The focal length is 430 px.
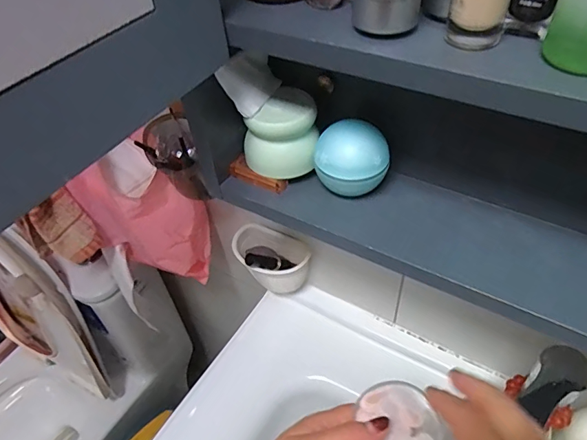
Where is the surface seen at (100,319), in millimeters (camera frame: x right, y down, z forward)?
(-412, 213, 953)

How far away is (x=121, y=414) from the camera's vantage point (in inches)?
42.35

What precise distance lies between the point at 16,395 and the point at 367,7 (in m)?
1.33

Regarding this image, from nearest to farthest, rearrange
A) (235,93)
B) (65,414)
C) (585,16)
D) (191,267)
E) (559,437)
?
(585,16) < (235,93) < (559,437) < (191,267) < (65,414)

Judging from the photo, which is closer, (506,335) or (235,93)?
(235,93)

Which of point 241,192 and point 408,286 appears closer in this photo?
point 241,192

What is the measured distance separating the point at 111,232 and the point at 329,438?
1.780ft

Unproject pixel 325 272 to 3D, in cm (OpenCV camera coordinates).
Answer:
(5.1, 8.2, 67.8)

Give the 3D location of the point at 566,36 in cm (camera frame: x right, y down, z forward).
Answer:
(15.0, -10.1, 23.2)

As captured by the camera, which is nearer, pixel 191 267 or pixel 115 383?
pixel 191 267

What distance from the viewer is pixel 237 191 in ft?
1.41

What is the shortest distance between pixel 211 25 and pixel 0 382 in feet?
4.04

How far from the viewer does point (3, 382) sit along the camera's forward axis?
1.16 metres

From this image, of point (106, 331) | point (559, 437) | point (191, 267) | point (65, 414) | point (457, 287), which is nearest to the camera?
point (457, 287)

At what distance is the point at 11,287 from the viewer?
1.00m

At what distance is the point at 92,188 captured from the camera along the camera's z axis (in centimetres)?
66.1

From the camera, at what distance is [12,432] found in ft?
3.81

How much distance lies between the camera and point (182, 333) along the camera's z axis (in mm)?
1100

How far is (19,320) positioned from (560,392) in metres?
1.11

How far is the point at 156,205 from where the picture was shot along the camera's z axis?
640mm

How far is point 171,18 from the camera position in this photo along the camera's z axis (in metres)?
0.27

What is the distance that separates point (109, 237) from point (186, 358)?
1.703 ft

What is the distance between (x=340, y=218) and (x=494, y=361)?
38.2cm
